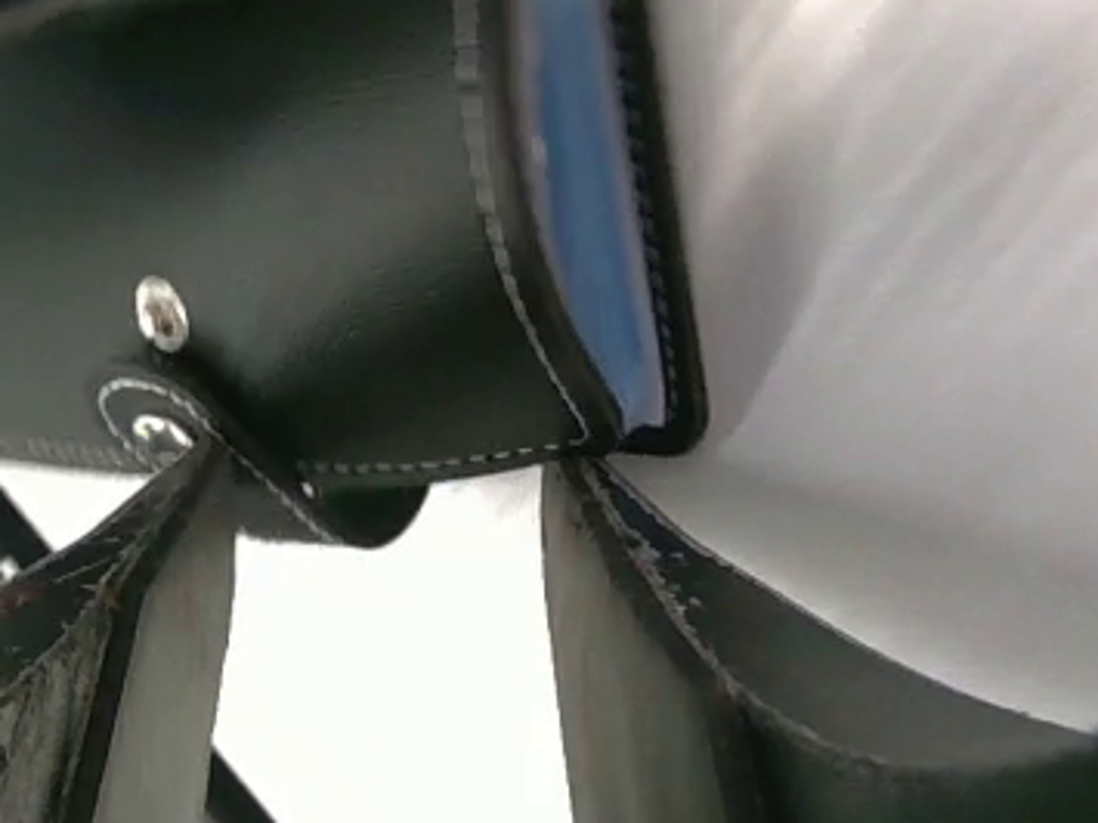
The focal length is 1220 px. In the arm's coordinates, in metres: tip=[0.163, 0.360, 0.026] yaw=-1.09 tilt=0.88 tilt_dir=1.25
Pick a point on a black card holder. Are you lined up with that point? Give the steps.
Black card holder: at (267, 196)
Where the gripper would land if it went straight down: (390, 462)
Gap right in the picture ≈ -0.007 m
Gap up in the picture ≈ 0.034 m
Picture right, in the arm's axes = (cos(yaw), sin(yaw)) = (cos(-1.09), sin(-1.09)) = (0.462, -0.887)
Picture up, in the arm's axes = (-sin(yaw), cos(yaw)) = (0.887, 0.462)
Move = gap right · picture right + gap up · picture up = -0.007 · (0.462, -0.887) + 0.034 · (0.887, 0.462) = (0.027, 0.022) m
Goal = tip + move = (0.163, 0.360) + (0.027, 0.022) = (0.190, 0.382) m
Distance to move = √(0.027² + 0.022²) = 0.035 m
Lined up (within 0.02 m)? 0.035 ≥ 0.02, so no
